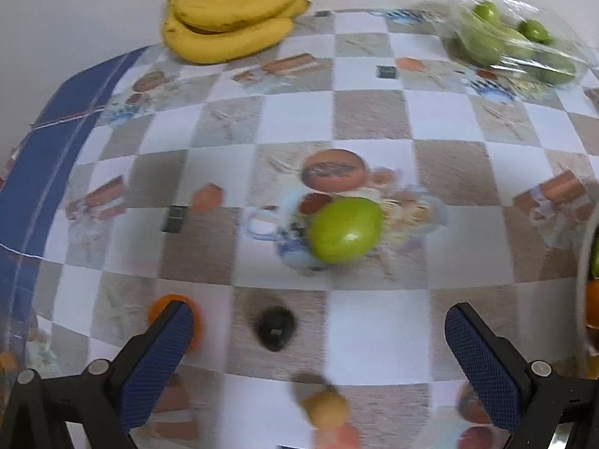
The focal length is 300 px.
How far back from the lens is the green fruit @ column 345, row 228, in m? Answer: Close to 0.174m.
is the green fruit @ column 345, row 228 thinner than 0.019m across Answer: nope
